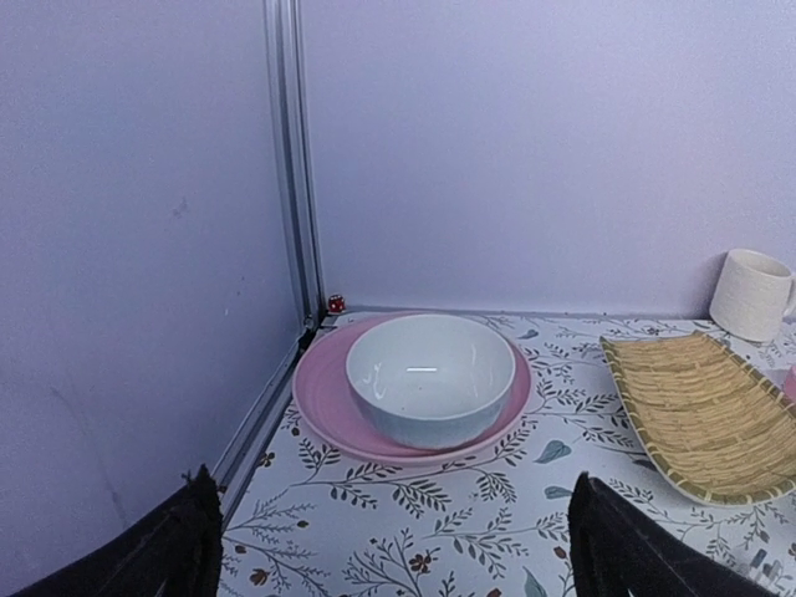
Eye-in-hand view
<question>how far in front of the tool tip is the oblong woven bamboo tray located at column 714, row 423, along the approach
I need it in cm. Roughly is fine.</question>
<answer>14 cm</answer>
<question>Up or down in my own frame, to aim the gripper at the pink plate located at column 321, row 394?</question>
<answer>down</answer>
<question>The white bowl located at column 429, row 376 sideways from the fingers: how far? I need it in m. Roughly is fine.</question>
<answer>0.03 m right</answer>
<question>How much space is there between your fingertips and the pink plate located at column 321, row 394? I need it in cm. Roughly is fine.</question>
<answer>25 cm</answer>
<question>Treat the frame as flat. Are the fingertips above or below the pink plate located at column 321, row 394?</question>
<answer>below</answer>
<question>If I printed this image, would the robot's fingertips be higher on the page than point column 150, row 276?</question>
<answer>no</answer>
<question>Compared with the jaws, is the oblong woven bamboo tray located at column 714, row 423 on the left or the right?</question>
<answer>right</answer>
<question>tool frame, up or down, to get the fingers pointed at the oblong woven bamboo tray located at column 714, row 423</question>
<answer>down</answer>
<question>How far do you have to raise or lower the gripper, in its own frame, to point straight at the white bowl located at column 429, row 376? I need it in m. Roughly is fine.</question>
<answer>0.11 m down</answer>
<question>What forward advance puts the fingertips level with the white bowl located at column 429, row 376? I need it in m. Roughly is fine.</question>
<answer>0.20 m</answer>
